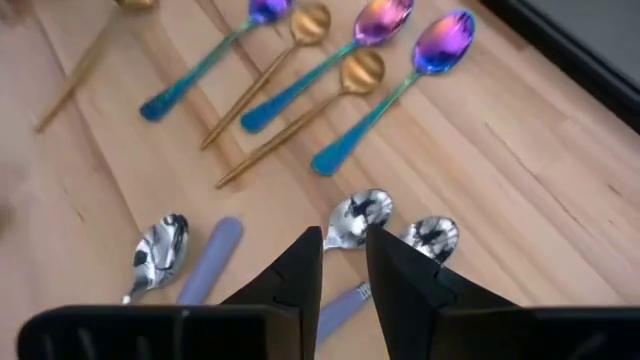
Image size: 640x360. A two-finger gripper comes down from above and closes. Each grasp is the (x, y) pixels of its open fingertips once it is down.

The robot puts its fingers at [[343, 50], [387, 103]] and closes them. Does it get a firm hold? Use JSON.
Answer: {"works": true}

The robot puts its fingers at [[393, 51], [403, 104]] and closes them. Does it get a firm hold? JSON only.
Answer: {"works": false, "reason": "misses"}

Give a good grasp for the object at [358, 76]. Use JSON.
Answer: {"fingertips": [[329, 70], [393, 84]]}

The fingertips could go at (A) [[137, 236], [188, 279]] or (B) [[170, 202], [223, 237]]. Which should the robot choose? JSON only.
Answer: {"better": "A", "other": "slips"}

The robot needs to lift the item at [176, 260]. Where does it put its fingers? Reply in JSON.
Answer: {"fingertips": [[128, 248], [198, 270]]}

